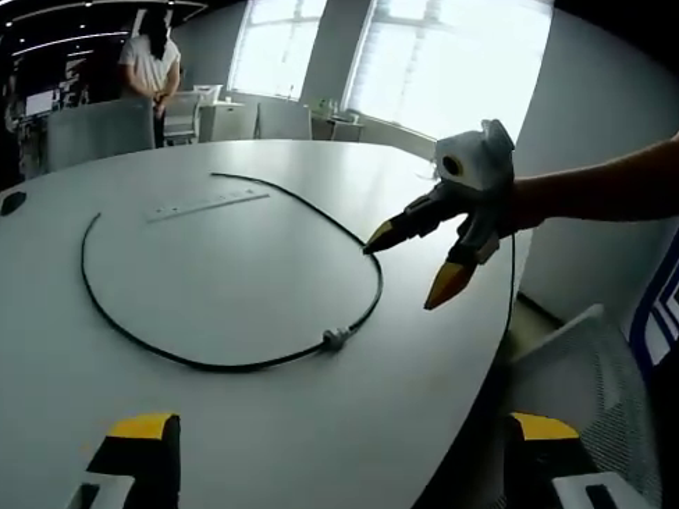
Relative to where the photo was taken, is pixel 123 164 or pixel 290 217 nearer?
pixel 290 217

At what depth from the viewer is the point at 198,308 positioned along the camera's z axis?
32.2 cm

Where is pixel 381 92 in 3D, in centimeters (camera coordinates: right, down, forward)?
(40.4, -160.1, 255.3)

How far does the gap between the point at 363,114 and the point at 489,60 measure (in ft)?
4.42

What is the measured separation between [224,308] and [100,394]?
0.18m

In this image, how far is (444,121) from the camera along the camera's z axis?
225.3cm

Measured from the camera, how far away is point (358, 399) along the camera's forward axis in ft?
0.88

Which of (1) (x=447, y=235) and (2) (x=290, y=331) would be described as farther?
(1) (x=447, y=235)

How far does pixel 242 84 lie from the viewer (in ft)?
12.46

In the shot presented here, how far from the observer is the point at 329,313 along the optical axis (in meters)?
0.37

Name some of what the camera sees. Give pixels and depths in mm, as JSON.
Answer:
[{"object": "gland", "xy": [334, 341], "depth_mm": 315}]

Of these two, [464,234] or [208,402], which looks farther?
[464,234]

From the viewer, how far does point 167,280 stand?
1.142ft

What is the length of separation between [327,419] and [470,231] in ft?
0.75

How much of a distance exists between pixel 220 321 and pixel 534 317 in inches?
97.67

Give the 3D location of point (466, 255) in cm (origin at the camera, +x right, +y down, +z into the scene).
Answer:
(12.3, -0.1, 26.7)

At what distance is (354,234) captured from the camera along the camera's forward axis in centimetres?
59.7

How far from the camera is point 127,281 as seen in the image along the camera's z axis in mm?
322
